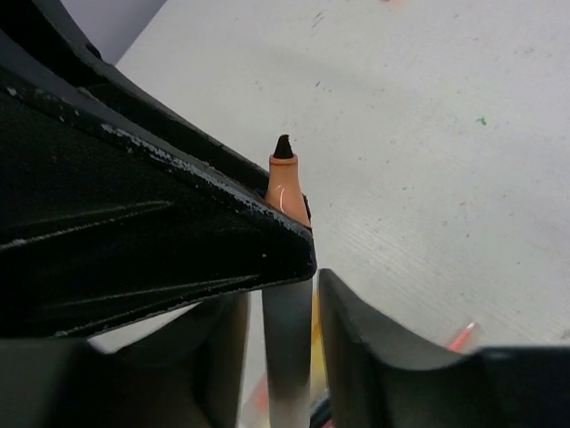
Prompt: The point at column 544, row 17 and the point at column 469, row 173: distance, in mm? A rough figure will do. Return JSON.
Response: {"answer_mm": 143}

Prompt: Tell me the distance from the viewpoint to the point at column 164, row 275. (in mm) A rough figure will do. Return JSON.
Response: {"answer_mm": 93}

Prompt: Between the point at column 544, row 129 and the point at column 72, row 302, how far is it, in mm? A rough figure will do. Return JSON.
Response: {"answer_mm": 305}

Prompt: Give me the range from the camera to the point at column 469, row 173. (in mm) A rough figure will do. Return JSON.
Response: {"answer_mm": 284}

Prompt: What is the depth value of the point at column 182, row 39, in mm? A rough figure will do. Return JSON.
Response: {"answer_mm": 531}

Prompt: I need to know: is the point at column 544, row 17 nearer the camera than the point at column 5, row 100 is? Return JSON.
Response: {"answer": false}

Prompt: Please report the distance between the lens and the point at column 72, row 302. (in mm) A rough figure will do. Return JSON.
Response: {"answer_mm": 91}

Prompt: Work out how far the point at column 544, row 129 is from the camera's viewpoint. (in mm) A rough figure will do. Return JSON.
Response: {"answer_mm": 272}

